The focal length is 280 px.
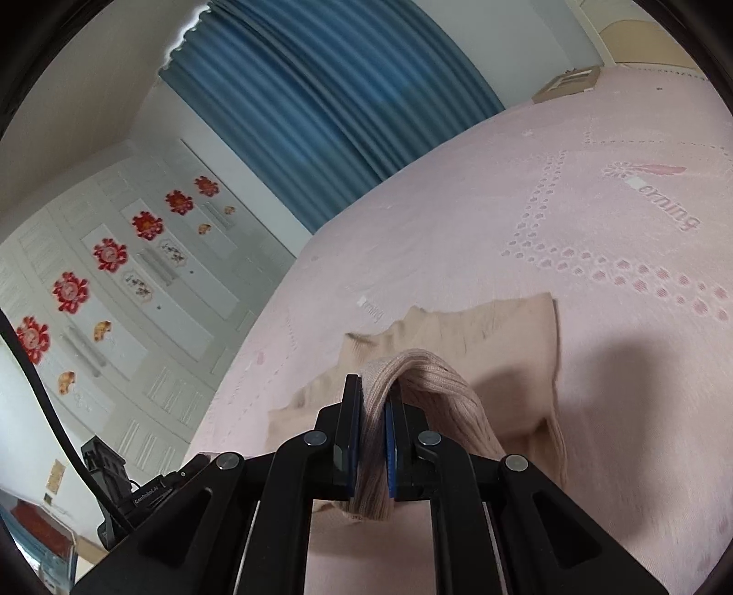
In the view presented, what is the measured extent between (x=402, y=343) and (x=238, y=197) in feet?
8.435

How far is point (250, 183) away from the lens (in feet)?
7.217

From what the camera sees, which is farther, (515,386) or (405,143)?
(405,143)

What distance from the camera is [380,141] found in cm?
176.1

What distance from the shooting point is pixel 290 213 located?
2.365 metres

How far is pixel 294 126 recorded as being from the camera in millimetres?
1777

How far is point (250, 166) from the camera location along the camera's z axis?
2028 mm

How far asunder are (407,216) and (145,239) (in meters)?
1.790

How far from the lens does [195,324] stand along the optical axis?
1590 mm

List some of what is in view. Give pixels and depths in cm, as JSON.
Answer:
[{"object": "collar", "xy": [412, 321], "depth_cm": 37.5}]

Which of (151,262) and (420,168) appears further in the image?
(151,262)

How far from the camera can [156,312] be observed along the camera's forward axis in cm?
137.6

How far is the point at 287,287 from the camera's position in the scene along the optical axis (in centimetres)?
114.2

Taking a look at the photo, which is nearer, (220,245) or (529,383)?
(529,383)

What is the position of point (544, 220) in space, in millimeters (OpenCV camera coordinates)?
(254, -131, 346)

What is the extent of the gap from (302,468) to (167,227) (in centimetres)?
222.1

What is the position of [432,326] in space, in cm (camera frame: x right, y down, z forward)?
(7.5, 2.0, 34.2)

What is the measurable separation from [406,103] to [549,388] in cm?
203.5
